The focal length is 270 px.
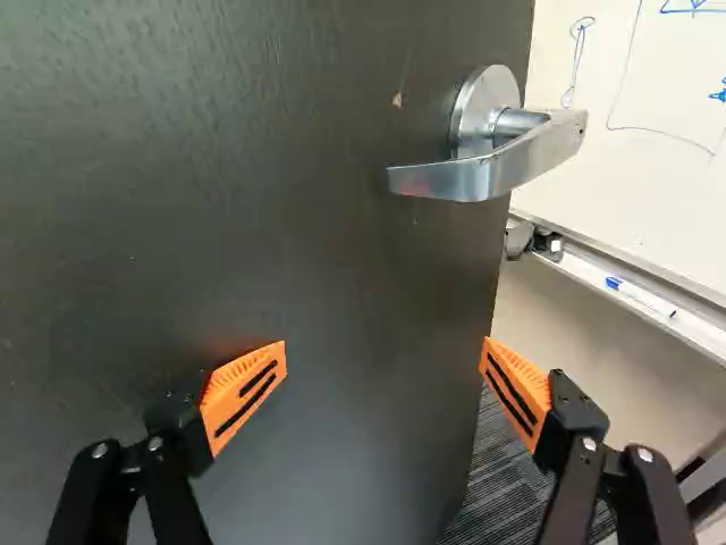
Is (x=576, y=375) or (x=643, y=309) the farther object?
(x=576, y=375)

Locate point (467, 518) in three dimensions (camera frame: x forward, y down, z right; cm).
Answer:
(77.7, 68.5, 28.1)

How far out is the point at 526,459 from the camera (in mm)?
874

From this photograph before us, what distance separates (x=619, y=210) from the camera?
0.518 metres

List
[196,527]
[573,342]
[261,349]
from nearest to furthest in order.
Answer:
[196,527] < [261,349] < [573,342]

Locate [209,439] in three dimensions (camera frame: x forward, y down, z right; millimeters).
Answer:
(117, 68, -71)

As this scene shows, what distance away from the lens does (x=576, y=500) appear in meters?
0.083

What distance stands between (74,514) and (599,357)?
1047 millimetres

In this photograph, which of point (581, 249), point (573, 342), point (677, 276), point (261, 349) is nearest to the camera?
point (261, 349)

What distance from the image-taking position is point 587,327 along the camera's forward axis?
801 mm

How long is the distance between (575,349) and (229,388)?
102.9 centimetres

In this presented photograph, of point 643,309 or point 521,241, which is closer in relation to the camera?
point 643,309

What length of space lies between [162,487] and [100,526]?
1.8cm

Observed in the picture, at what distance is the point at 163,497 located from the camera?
0.084 metres

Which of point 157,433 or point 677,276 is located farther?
point 677,276

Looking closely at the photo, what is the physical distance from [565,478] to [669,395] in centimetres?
87.0

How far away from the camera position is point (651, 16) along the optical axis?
0.383 m

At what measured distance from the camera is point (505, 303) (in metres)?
1.118

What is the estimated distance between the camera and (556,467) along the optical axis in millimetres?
107

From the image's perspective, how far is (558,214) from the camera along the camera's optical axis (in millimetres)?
644

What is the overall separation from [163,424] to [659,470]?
7.18 inches

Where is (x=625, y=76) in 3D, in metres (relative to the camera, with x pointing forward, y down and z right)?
(0.442, -0.354, 0.433)

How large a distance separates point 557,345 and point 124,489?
1.103 meters
